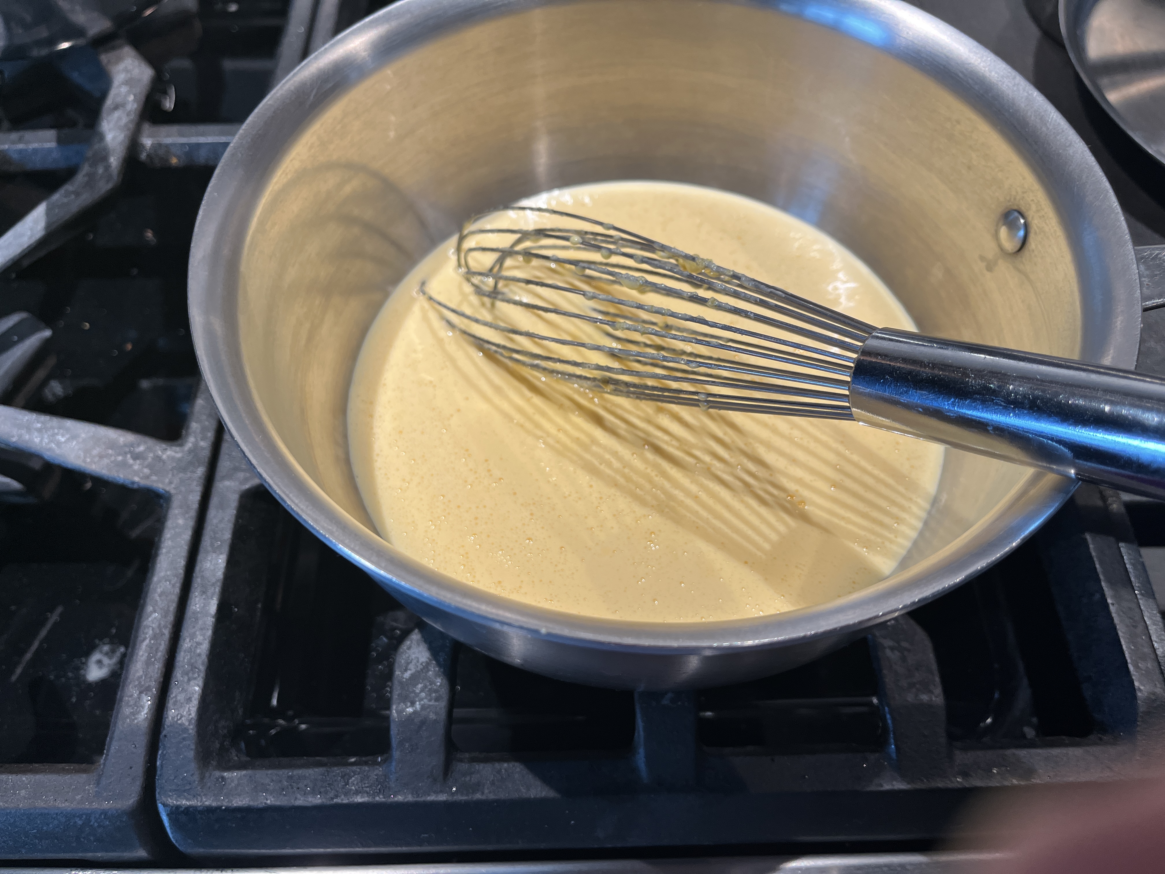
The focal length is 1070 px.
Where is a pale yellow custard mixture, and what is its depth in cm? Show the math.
Location: (628, 457)
Opposite edges: (348, 429), (940, 466)
Span in pixels = √((940 - 348)² + (466 - 429)²) = 593 px
Real span ≈ 16.4 cm
Depth = focal length · real span / span in pixels = 1070 · 16.4 / 593 = 29.6 cm
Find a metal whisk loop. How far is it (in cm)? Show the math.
Location: (644, 337)
Opposite edges: (459, 267), (851, 372)
Span in pixels = √((851 - 459)² + (372 - 267)²) = 406 px
Real span ≈ 11.4 cm
Depth = focal length · real span / span in pixels = 1070 · 11.4 / 406 = 30.0 cm
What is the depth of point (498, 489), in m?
0.292
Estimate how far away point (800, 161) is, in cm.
32.9
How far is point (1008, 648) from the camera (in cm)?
26.5
